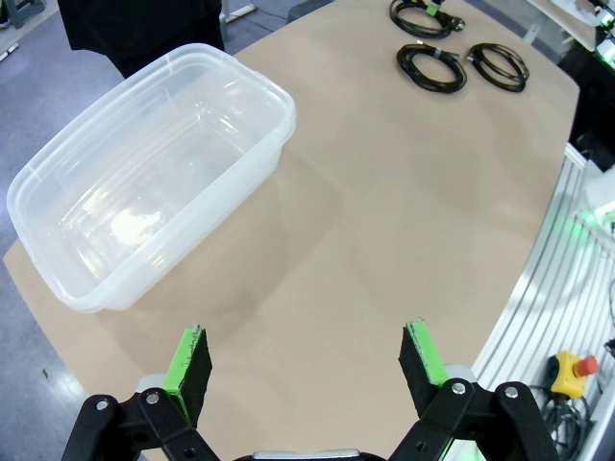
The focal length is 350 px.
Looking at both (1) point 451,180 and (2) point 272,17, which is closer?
(1) point 451,180

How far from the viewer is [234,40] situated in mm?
1841

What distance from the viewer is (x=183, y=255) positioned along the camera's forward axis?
0.40m

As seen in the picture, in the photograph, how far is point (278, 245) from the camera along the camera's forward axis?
43.1 cm

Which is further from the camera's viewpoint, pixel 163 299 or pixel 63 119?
pixel 63 119

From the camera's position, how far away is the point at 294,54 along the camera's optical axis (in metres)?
0.57

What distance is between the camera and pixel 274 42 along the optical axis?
0.58 metres

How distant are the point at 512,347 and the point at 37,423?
172.3 centimetres

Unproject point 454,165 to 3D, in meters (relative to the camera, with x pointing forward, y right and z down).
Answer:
(0.509, 0.231, -0.111)

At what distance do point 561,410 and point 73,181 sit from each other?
0.92 meters

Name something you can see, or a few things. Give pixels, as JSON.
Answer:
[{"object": "clear tub", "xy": [280, 107]}]

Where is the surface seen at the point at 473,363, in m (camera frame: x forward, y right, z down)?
(0.395, 0.214, 0.165)

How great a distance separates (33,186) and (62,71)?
2128 mm

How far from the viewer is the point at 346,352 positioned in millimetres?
388

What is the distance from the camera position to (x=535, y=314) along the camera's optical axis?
584 mm

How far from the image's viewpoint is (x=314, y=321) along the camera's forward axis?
400mm

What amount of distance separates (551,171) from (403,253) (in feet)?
1.25

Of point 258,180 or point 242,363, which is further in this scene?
point 258,180
